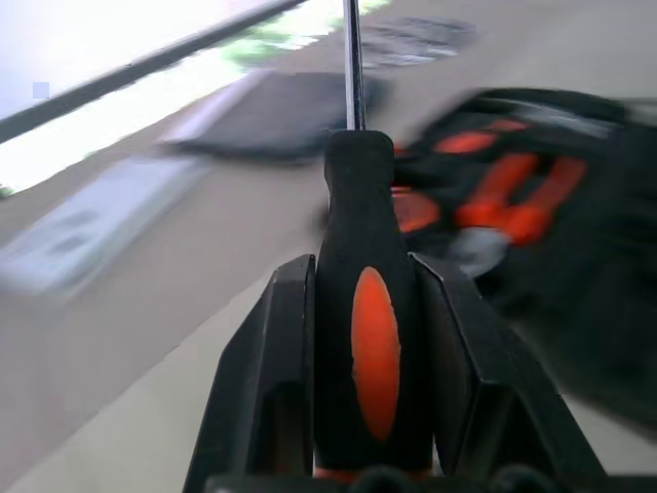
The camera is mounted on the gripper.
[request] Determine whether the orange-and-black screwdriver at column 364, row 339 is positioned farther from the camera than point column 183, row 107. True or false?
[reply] false
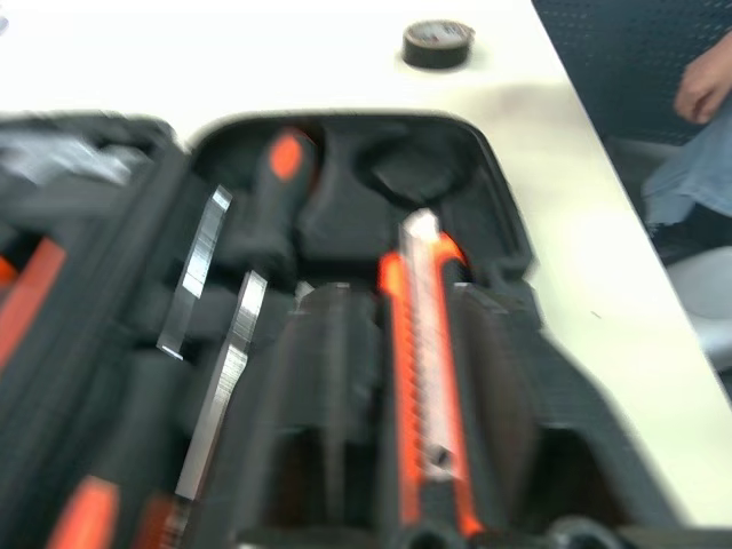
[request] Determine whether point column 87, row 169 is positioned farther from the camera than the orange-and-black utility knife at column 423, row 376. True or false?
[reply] true
